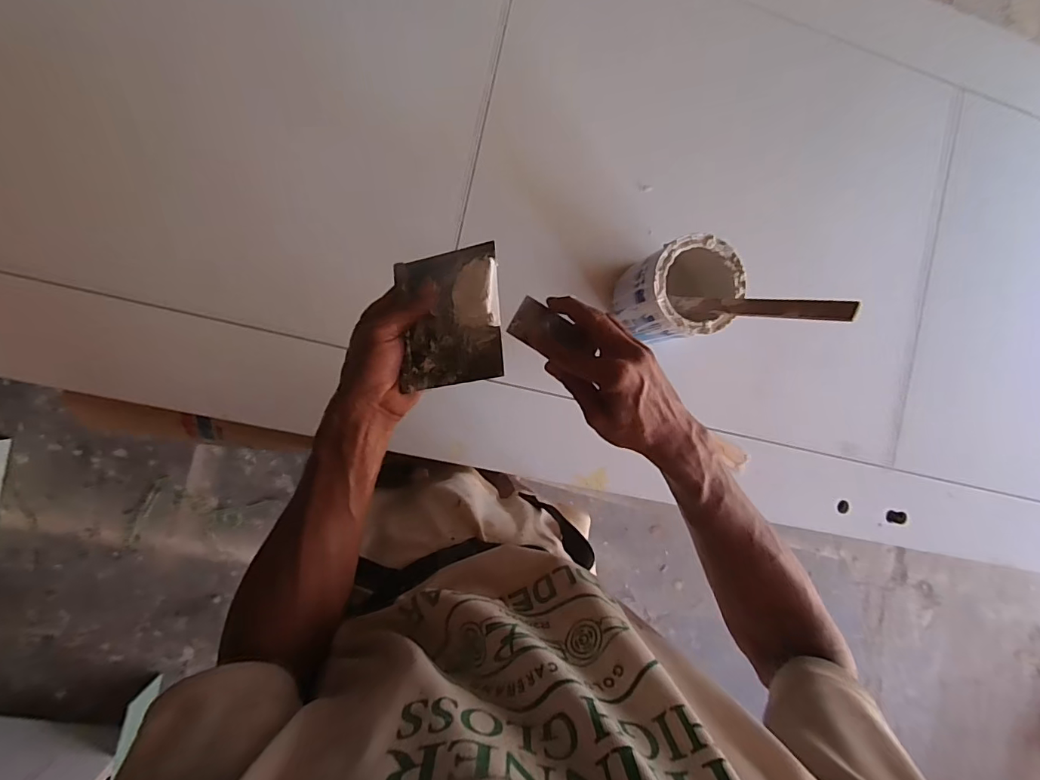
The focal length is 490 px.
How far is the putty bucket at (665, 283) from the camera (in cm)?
59.0
